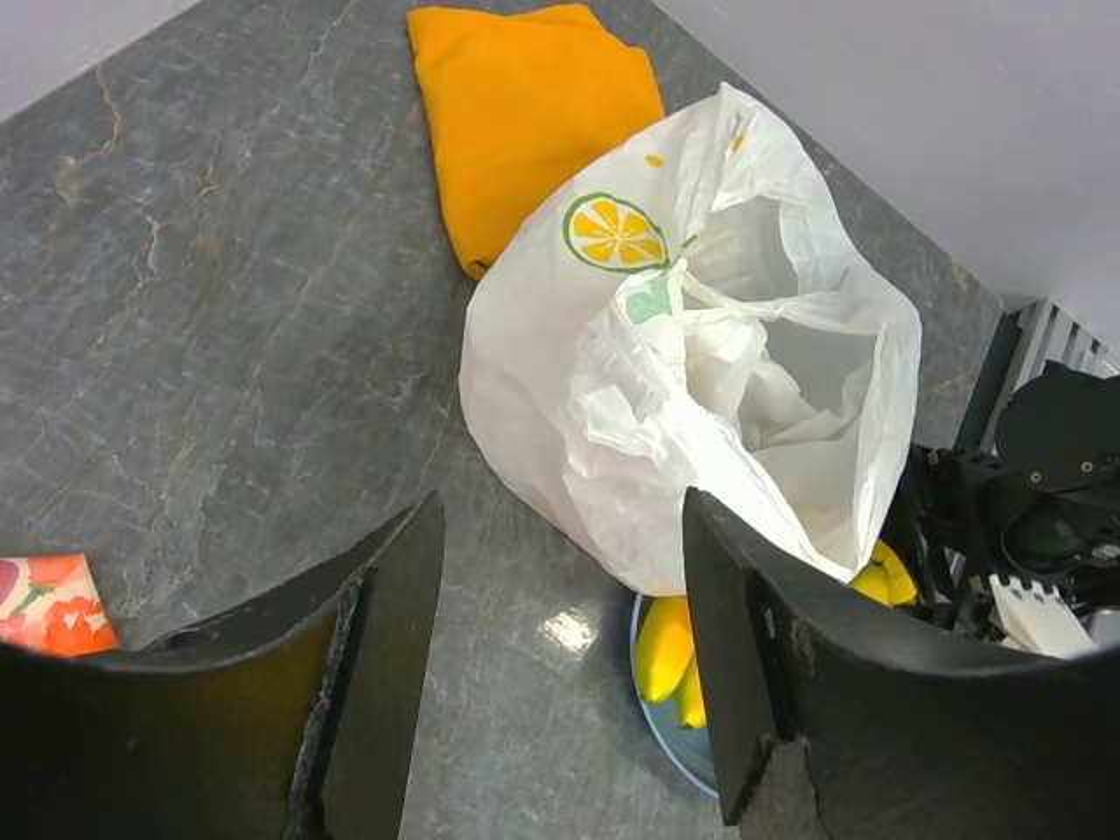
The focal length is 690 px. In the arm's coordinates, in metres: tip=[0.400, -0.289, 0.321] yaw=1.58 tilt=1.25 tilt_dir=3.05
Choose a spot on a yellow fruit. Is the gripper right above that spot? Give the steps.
Yellow fruit: at (662, 651)
Where the gripper would land: (425, 616)
Offset right in the image: about 0.137 m
Offset up in the image: about -0.020 m
Image right, in the arm's axes = (cos(yaw), sin(yaw)) = (cos(1.58), sin(1.58)) = (-0.009, 1.000)
Image up, in the arm's axes = (-sin(yaw), cos(yaw)) = (-1.000, -0.009)
Move = offset right * image right + offset up * image up = 0.137 * (-0.009, 1.000) + (-0.020) * (-1.000, -0.009) = (0.019, 0.137) m
Target = tip + move = (0.400, -0.289) + (0.019, 0.137) = (0.419, -0.152) m
Length of the move = sqrt(0.019^2 + 0.137^2) = 0.138 m
Lined up (within 0.02 m)? 0.138 >= 0.02, so no
